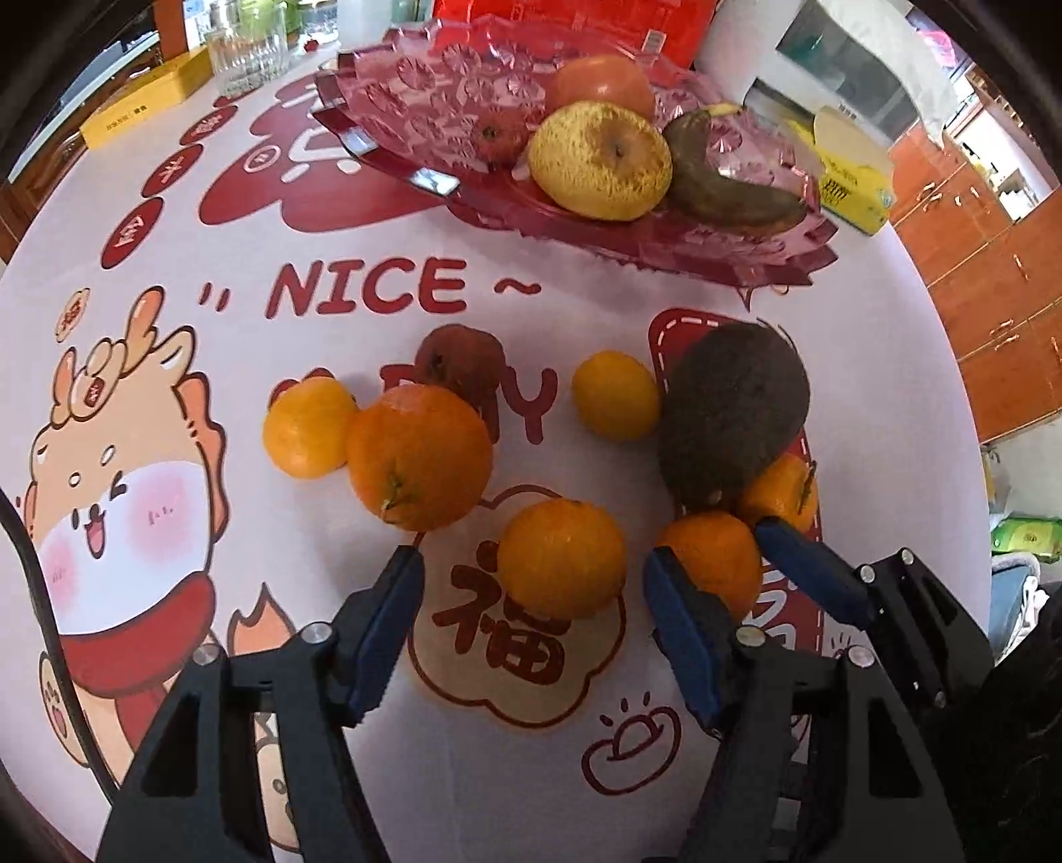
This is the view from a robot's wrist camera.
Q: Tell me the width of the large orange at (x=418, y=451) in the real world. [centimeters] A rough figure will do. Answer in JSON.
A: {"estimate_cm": 4}
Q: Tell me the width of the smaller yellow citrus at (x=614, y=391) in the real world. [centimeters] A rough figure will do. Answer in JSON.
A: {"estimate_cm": 3}
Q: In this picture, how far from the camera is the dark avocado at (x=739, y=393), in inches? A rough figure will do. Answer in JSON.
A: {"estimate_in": 5}
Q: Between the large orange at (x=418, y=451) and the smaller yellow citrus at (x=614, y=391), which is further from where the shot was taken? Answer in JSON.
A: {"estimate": "smaller yellow citrus"}
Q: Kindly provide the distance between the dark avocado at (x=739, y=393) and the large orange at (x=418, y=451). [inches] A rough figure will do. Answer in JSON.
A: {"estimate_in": 4}
